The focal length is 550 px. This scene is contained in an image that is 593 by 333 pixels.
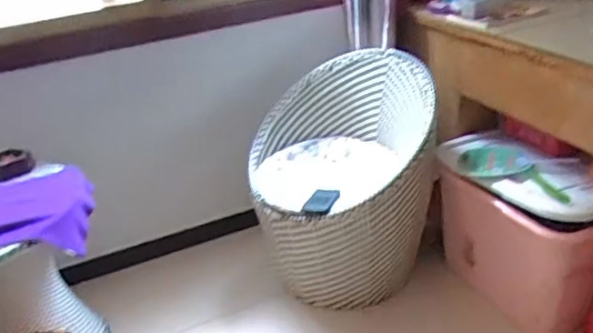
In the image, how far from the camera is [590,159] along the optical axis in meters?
1.599

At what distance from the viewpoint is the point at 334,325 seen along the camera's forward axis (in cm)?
183.3

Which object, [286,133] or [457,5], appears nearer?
[457,5]

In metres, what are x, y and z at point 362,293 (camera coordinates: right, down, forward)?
(0.213, 0.411, 1.780)

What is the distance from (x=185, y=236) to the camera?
2159 millimetres

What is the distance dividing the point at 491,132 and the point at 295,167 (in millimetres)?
693

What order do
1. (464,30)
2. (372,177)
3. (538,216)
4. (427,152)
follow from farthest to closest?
(372,177) > (464,30) > (427,152) > (538,216)

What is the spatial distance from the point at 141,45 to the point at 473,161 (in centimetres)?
120.3

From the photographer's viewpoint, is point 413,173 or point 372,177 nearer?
point 413,173

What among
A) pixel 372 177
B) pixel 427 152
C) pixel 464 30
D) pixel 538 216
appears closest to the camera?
pixel 538 216

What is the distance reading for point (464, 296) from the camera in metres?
1.856

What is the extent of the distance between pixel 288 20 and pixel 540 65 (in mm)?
1068

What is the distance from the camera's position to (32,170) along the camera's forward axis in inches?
60.51

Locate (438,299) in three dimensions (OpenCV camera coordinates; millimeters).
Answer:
(482, 451, 1862)

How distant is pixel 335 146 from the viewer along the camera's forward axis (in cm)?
193.7

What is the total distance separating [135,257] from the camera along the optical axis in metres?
2.126

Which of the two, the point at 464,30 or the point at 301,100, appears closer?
the point at 464,30

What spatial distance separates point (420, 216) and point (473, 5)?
2.355 feet

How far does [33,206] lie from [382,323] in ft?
3.760

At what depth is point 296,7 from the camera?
2.112 m

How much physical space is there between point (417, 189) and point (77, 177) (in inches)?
37.67

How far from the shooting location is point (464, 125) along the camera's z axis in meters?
1.913

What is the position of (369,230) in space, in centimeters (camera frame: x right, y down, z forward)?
(21.7, 19.0, 162.9)
